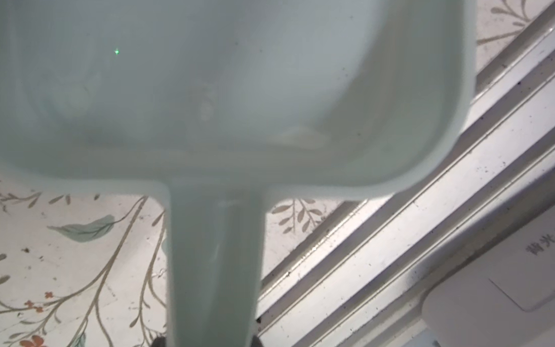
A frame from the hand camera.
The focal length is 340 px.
Operator: From the camera's point of view, is pixel (513,244) more than 0.32 m away?
Robot: no
Operator: I need to know: is pixel (398,249) nearer the camera than pixel (238,314) is?
Robot: no
Operator: Pixel (528,44) is how far from the camera?
Robot: From the look of it, pixel (528,44) is 0.153 m from the camera.
Operator: So how far away from us is pixel (93,331) in this picture?
Robot: The camera depth at pixel (93,331) is 0.162 m.
Operator: Find the depth of pixel (122,252).
Robot: The depth of pixel (122,252) is 0.146 m.
Operator: What's the camera depth reading for pixel (299,211)?
Robot: The camera's distance to pixel (299,211) comes out to 0.161 m.
